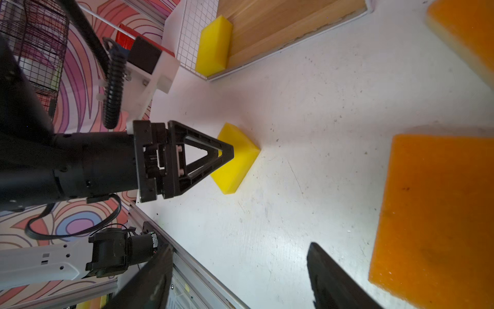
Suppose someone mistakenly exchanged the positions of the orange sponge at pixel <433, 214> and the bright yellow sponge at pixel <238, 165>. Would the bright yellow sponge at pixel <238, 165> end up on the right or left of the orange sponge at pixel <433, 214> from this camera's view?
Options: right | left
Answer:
right
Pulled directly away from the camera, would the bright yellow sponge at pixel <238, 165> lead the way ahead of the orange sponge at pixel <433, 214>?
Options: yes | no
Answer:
yes
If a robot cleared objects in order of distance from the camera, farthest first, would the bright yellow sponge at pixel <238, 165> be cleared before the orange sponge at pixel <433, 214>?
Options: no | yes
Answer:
yes
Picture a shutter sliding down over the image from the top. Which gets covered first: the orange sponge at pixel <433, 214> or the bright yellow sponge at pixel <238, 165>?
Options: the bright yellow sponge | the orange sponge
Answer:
the bright yellow sponge
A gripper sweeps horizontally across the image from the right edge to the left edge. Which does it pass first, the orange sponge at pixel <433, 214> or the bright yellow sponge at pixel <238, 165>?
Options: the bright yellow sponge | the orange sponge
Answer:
the orange sponge
